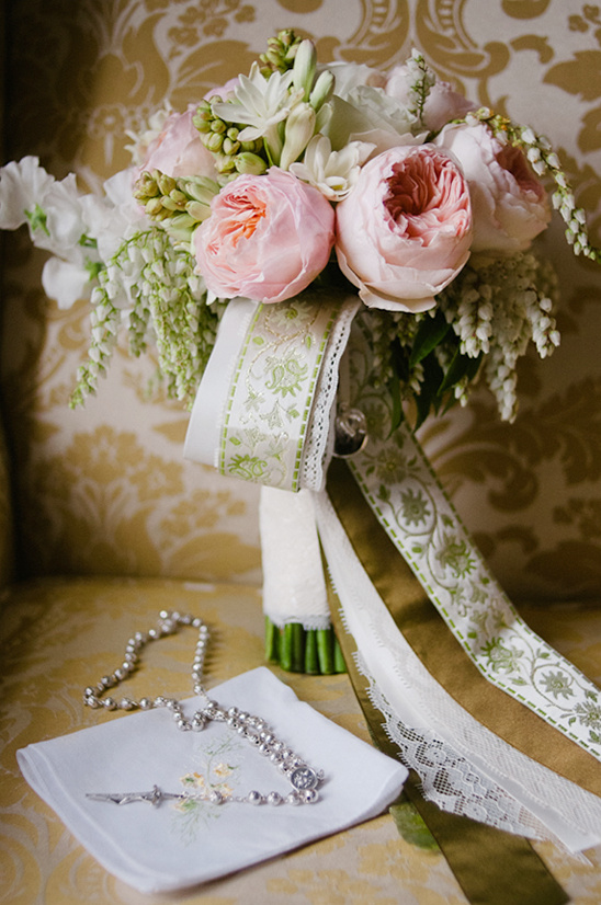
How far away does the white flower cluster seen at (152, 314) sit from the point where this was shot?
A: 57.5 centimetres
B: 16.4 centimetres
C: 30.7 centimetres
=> A: 57.5 centimetres
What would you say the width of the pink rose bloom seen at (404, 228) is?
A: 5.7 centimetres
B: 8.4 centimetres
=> B: 8.4 centimetres
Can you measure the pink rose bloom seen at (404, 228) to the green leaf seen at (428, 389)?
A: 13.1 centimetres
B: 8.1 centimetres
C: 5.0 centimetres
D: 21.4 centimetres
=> A: 13.1 centimetres
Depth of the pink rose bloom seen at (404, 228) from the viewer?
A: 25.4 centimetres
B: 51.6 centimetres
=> B: 51.6 centimetres
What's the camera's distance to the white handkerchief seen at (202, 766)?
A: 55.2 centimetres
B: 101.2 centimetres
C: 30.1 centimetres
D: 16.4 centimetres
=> A: 55.2 centimetres
